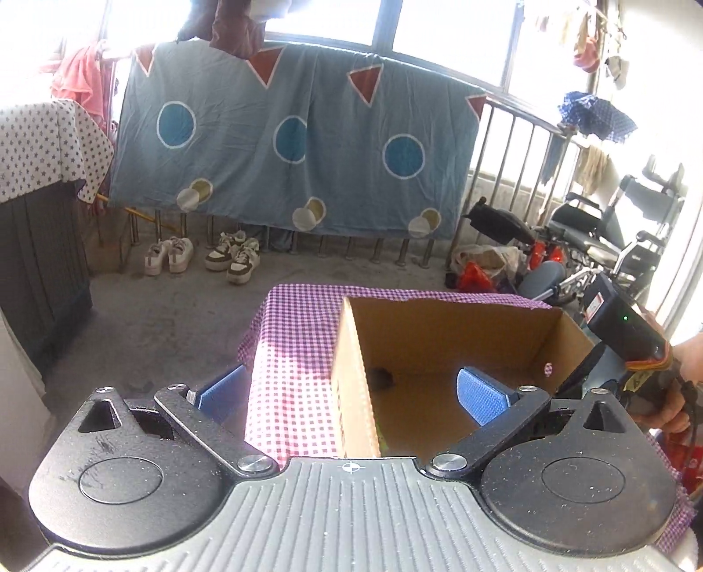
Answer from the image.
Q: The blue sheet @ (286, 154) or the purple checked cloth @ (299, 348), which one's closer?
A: purple checked cloth
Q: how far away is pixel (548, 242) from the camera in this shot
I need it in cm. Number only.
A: 137.4
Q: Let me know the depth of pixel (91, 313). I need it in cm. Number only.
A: 91.5
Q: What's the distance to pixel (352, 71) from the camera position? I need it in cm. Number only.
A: 114.0
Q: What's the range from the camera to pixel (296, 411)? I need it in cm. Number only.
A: 31.4
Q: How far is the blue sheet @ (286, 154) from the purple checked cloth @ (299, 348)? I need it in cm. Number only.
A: 110.8
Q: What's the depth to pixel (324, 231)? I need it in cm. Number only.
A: 150.1
